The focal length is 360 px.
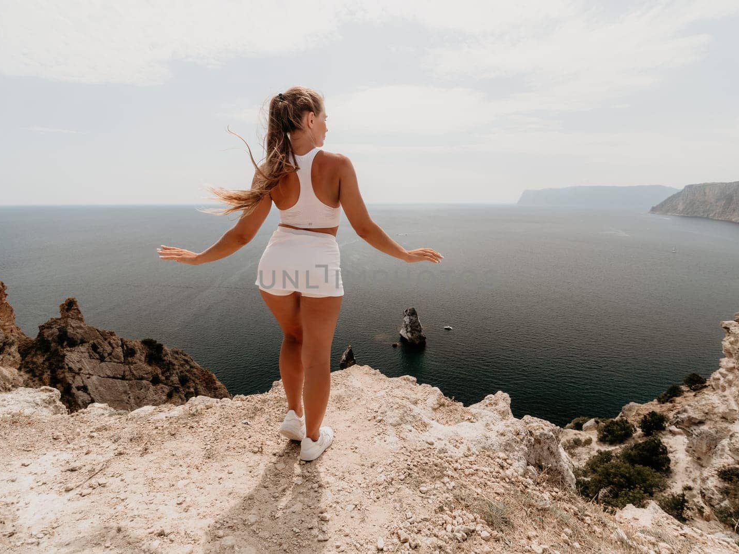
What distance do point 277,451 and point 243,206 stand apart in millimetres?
2598

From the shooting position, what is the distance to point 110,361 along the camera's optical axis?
2428 cm

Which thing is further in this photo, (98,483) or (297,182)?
(98,483)

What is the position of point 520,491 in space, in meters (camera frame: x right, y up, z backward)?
(1.54, -2.19, -3.67)

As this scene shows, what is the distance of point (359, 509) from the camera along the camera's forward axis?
3.04 m

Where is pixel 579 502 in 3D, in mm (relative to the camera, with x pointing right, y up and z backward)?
(2256, -2419, -3832)

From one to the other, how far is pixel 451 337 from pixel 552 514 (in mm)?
47976

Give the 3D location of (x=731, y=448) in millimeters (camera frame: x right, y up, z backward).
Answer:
(19633, -9282, -19210)

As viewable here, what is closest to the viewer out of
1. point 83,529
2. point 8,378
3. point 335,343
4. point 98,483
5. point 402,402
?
point 83,529

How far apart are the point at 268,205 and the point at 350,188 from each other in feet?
2.33

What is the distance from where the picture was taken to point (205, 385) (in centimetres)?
2947

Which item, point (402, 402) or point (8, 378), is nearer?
point (402, 402)

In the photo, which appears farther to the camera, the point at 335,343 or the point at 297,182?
the point at 335,343

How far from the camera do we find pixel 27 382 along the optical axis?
14458mm

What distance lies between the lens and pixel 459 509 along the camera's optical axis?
10.1ft

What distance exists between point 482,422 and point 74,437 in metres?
5.25

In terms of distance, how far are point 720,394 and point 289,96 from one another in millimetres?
34226

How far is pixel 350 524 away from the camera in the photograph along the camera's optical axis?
9.46 feet

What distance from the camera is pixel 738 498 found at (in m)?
16.3

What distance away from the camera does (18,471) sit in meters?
3.55

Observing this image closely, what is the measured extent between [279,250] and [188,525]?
86.7 inches

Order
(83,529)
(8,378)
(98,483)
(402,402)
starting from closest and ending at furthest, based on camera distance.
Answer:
(83,529)
(98,483)
(402,402)
(8,378)

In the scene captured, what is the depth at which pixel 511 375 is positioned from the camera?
41.0 metres
